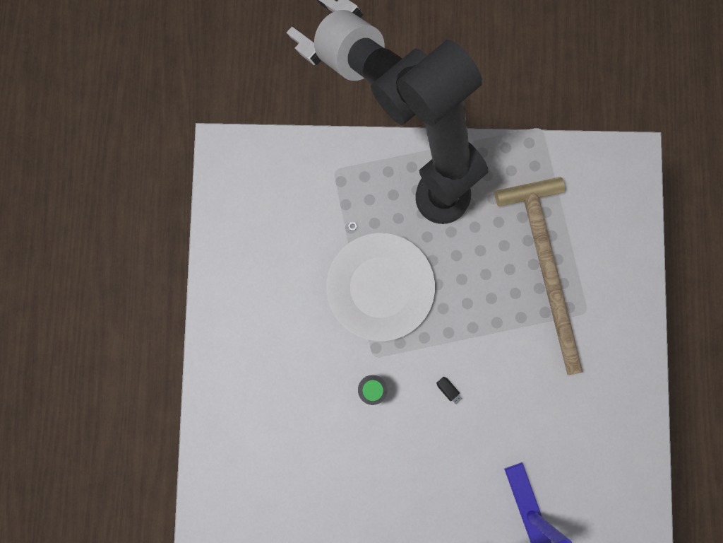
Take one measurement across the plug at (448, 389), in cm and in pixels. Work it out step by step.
True span ≈ 4.6 cm
Edges: (439, 379), (458, 401)
Apparent span = √((458 − 439)² + (401 − 379)²) = 29 px
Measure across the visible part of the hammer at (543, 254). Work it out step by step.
True span ≈ 31.3 cm
Edges: (528, 184), (569, 375)
Apparent span = √((569 − 528)² + (375 − 184)²) = 195 px
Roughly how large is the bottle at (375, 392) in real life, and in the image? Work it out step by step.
True span ≈ 4.4 cm
Edges: (362, 379), (383, 400)
Apparent span = √((383 − 362)² + (400 − 379)²) = 30 px
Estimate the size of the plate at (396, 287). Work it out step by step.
True span ≈ 17.4 cm
Edges: (326, 287), (434, 287)
Apparent span = 434 − 326 = 108 px
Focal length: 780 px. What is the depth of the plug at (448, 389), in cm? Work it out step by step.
Depth = focal length × true span ÷ apparent span = 780 × 4.6 ÷ 29 = 123.7 cm
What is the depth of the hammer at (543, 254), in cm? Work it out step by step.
Depth = focal length × true span ÷ apparent span = 780 × 31.3 ÷ 195 = 125.2 cm
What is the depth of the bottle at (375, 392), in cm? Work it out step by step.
Depth = focal length × true span ÷ apparent span = 780 × 4.4 ÷ 30 = 114.4 cm
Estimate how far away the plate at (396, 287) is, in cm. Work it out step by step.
Depth = focal length × true span ÷ apparent span = 780 × 17.4 ÷ 108 = 125.7 cm
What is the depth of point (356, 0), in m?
2.164
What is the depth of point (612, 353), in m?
1.258
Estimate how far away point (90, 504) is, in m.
1.991
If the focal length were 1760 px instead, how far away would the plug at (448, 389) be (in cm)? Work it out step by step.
Depth = focal length × true span ÷ apparent span = 1760 × 4.6 ÷ 29 = 279.2 cm
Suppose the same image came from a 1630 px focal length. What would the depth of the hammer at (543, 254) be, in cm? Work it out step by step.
Depth = focal length × true span ÷ apparent span = 1630 × 31.3 ÷ 195 = 261.6 cm
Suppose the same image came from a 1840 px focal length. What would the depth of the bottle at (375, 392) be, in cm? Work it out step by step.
Depth = focal length × true span ÷ apparent span = 1840 × 4.4 ÷ 30 = 269.9 cm
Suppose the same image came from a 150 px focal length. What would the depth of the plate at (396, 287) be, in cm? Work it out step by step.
Depth = focal length × true span ÷ apparent span = 150 × 17.4 ÷ 108 = 24.2 cm
